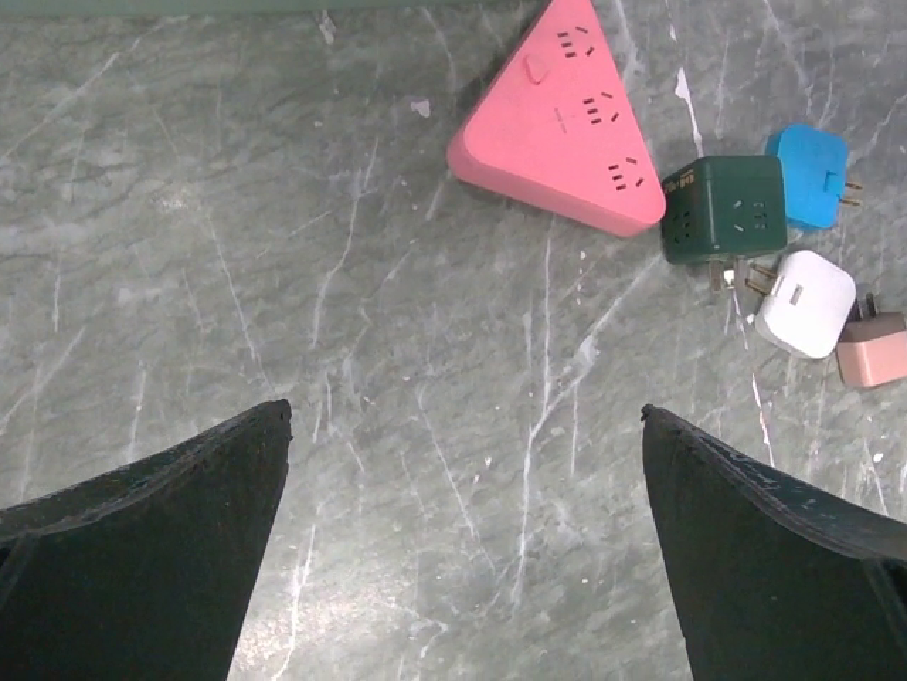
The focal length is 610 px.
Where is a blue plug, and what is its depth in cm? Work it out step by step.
Location: (808, 176)
Edges: (807, 125), (807, 229)
Size in pixels = 229 − 125 = 104 px
Physical size ≈ 7.0 cm
Distance from the camera = focal length × physical size / size in pixels = 610 × 7.0 / 104 = 41.1 cm
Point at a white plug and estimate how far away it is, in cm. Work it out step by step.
Location: (804, 302)
Edges: (785, 351), (827, 261)
Size in pixels = √((827 − 785)² + (351 − 261)²) = 99 px
Physical size ≈ 6.8 cm
Distance from the camera = focal length × physical size / size in pixels = 610 × 6.8 / 99 = 41.9 cm
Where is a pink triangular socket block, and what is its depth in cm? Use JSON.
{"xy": [561, 121], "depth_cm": 35.5}
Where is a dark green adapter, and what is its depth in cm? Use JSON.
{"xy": [723, 210], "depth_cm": 35.4}
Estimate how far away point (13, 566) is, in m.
0.063
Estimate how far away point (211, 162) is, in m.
0.354
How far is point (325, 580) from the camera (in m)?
0.363
